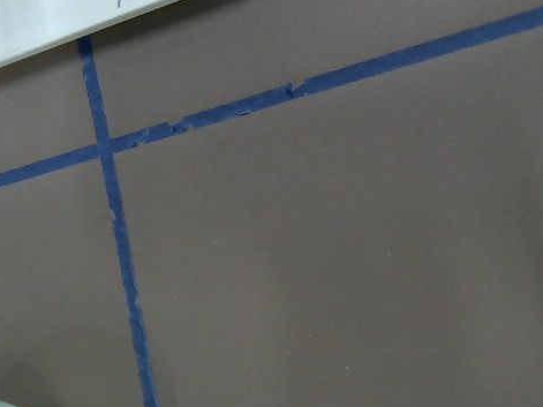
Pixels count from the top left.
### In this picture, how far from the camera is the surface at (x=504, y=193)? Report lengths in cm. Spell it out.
Twenty-nine centimetres.

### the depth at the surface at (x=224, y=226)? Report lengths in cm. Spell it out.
Thirty-three centimetres.

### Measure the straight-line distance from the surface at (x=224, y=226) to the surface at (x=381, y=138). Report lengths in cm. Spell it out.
Eleven centimetres.

